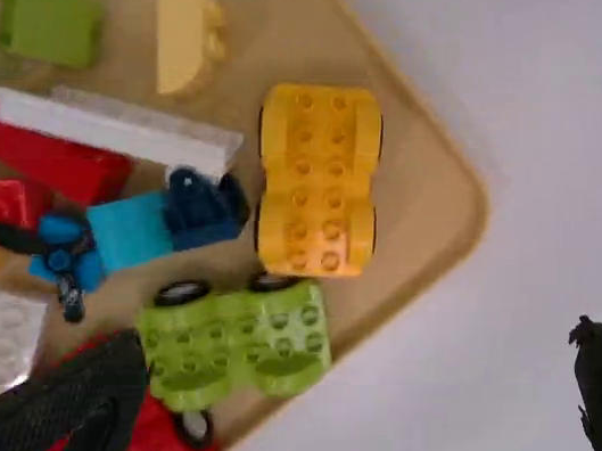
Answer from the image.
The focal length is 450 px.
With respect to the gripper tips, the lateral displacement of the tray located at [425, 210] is 1.4in right.
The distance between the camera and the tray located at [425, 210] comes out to 9.9in.
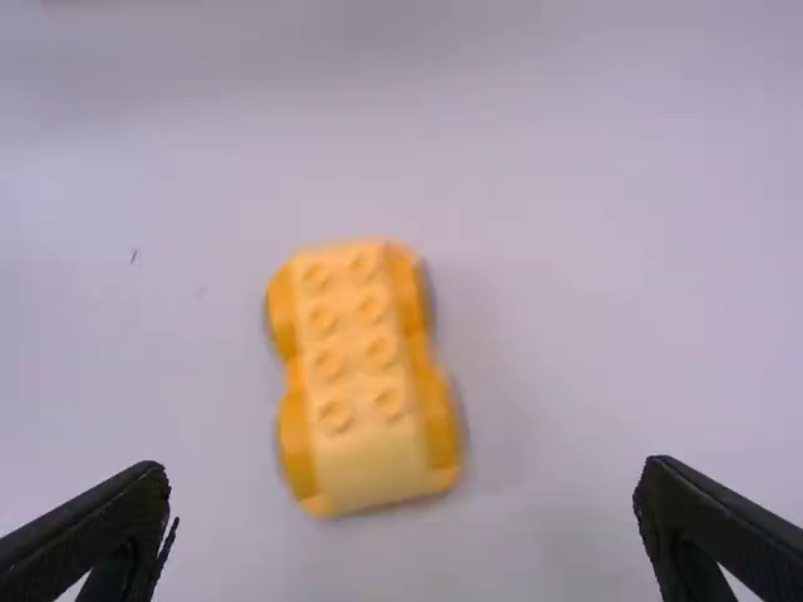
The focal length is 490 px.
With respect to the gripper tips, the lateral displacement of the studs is 0.3in left.
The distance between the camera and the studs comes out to 5.7in.
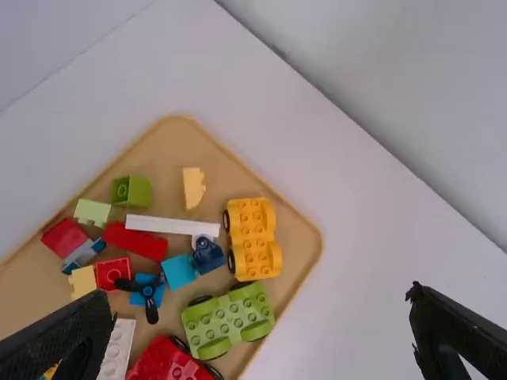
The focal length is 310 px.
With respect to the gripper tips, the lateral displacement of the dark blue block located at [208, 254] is 2.2in left.
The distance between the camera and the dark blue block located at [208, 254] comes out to 13.3in.
